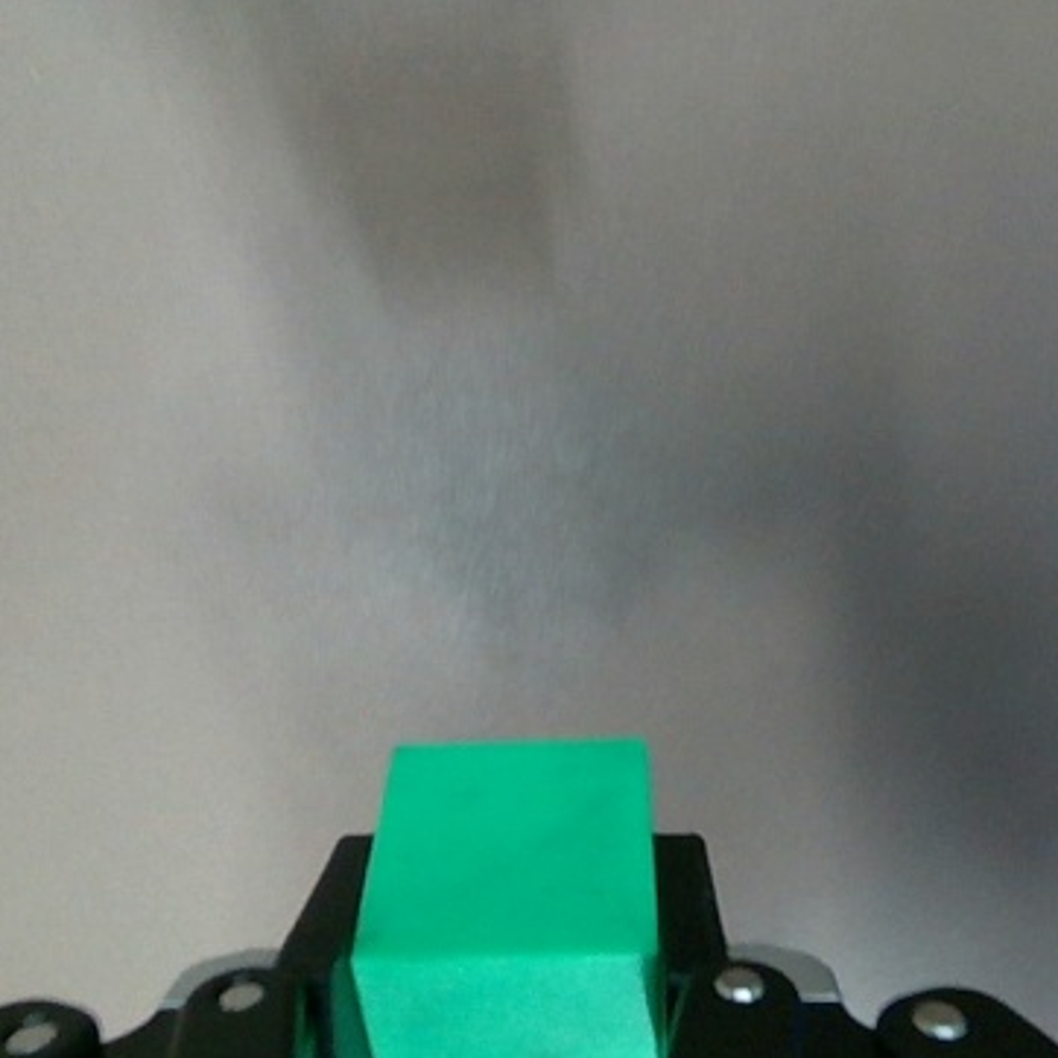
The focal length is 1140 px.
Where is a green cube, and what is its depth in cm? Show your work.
Position in the image: (512, 933)
Opposite edges: (353, 943), (654, 931)
Size in pixels = sqrt((654 - 353)^2 + (943 - 931)^2) = 301 px
Real size: about 3.4 cm
Depth = focal length * real size / size in pixels = 1140 * 3.4 / 301 = 12.9 cm
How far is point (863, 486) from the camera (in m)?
0.270
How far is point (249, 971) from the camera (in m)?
0.119
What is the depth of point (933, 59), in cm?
22.2
